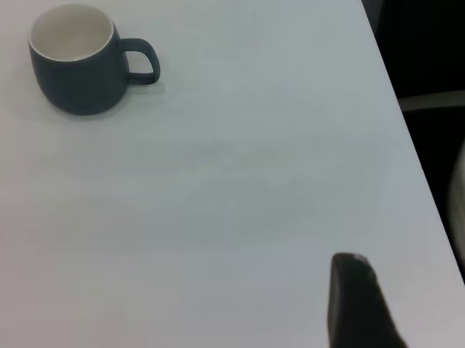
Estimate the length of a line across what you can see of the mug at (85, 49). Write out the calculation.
Physical span ≈ 11.5 cm
Opposite edges: (60, 6), (116, 103)
Span in pixels = √((116 - 60)² + (103 - 6)²) = 112 px
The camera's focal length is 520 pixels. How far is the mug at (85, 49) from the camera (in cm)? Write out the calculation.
Distance from the camera = focal length · physical span / span in pixels = 520 · 11.5 / 112 = 53.4 cm
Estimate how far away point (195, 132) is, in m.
0.56
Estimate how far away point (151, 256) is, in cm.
48.8
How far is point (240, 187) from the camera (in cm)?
53.2
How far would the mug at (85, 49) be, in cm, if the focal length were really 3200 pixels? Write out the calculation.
Distance from the camera = focal length · physical span / span in pixels = 3200 · 11.5 / 112 = 328.6 cm
